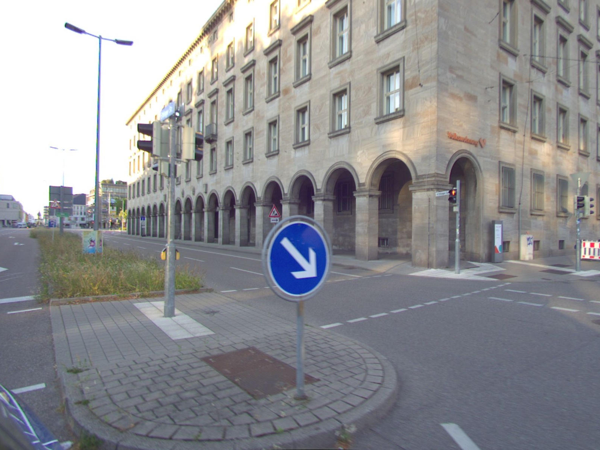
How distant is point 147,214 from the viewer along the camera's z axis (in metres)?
57.4

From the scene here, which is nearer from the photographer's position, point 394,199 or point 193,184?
point 394,199

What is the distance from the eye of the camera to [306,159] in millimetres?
22561

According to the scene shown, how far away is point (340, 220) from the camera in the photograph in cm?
2518

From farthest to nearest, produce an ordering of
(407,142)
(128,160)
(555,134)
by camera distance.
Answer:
(128,160)
(555,134)
(407,142)

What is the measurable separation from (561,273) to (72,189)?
138 feet

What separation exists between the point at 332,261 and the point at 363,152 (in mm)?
5461

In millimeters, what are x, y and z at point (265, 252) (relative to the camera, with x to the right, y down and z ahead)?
(-2220, 1721, 24671)

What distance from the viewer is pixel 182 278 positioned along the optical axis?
8.97 metres

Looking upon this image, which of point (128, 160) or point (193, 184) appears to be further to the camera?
point (128, 160)

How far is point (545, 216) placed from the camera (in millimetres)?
20516

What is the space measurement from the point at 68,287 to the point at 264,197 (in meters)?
19.8

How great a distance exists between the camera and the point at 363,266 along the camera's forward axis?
16025mm

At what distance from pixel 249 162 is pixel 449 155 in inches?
667

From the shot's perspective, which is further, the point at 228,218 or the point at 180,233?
the point at 180,233

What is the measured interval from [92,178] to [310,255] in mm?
11366

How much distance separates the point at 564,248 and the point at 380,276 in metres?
15.7

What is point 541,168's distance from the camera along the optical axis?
20.2m

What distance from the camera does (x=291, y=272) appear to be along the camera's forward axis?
44.6 ft

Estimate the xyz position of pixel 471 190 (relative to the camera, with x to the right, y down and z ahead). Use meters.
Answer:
(8.03, -1.57, 17.15)

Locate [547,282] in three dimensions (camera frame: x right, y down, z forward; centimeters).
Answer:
(805, 183, 1185)

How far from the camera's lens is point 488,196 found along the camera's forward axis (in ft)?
56.0

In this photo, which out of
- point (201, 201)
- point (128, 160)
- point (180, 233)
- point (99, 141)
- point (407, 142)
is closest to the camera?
point (99, 141)
